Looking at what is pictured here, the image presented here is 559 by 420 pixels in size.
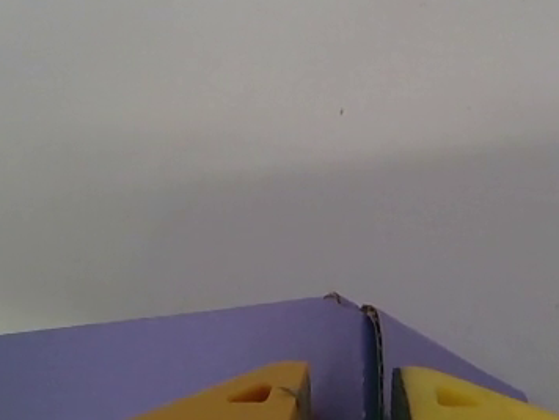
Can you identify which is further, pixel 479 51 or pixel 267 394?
pixel 479 51

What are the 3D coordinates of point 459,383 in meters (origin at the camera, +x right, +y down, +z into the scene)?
(0.025, 0.024, 0.083)

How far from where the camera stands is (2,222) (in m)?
0.349

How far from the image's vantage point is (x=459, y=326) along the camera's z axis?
191mm

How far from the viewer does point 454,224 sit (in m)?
0.202

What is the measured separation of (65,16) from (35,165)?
0.103m

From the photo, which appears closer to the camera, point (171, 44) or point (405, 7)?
point (405, 7)

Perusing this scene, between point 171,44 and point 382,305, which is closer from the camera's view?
point 382,305

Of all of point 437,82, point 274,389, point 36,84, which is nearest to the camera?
point 274,389

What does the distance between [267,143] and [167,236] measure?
0.060m

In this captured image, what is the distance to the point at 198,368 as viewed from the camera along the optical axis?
111mm

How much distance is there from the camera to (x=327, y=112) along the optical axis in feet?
0.814

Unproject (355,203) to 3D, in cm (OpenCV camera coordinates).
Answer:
(2.8, -0.2, 22.6)

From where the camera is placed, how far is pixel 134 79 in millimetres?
327

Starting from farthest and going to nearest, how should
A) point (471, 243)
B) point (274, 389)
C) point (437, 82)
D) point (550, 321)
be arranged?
point (437, 82)
point (471, 243)
point (550, 321)
point (274, 389)

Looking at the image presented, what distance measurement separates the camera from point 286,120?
10.20 inches

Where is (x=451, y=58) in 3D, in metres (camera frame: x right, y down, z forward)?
(0.065, -0.057, 0.223)

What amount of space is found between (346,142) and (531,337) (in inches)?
3.98

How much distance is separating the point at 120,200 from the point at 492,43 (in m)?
0.184

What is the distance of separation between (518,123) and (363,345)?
0.437 ft

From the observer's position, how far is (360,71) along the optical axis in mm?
246

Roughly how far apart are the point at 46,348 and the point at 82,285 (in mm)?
167

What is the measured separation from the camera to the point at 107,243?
0.296 metres
